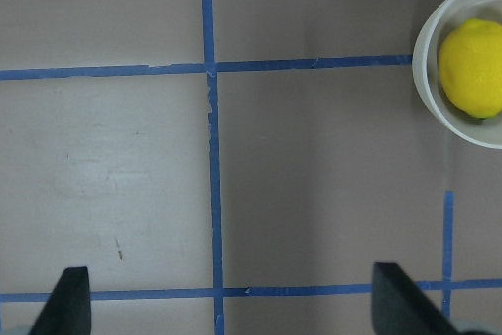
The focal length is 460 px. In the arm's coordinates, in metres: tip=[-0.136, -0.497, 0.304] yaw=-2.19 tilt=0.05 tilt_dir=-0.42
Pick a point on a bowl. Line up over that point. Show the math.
Bowl: at (426, 83)
Where the gripper would land: (209, 144)
Error right in the image ≈ 0.184 m
Error up in the image ≈ 0.060 m
Image right, in the arm's axes = (cos(yaw), sin(yaw)) = (cos(-2.19), sin(-2.19)) = (-0.580, -0.814)
Image up, in the arm's axes = (-sin(yaw), cos(yaw)) = (0.814, -0.580)
Move = error right * image right + error up * image up = 0.184 * (-0.580, -0.814) + 0.060 * (0.814, -0.580) = (-0.058, -0.185) m
Goal = tip + move = (-0.136, -0.497) + (-0.058, -0.185) = (-0.194, -0.682) m
Distance to move = sqrt((-0.058)^2 + (-0.185)^2) = 0.194 m
Lined up already (within 0.02 m)? 0.194 >= 0.02, so no
